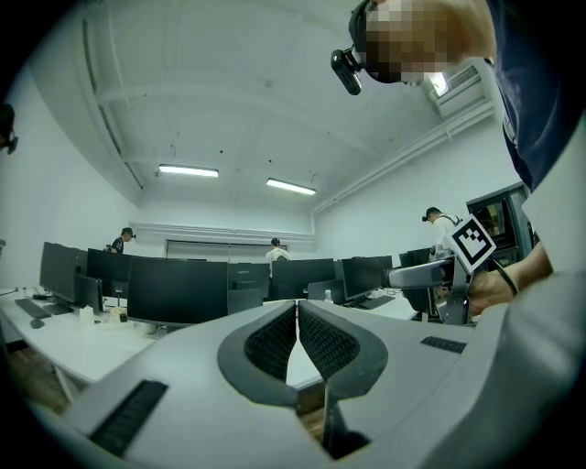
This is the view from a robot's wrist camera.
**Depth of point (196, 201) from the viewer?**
I'd say 3.18 metres.

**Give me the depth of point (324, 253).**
About 4.09 metres.

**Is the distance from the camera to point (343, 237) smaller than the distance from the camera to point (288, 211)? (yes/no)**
yes

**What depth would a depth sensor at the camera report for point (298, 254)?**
Roughly 4.30 metres from the viewpoint.

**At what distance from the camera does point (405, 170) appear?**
About 2.20 metres.

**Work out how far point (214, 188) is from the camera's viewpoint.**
Its depth is about 3.47 metres.

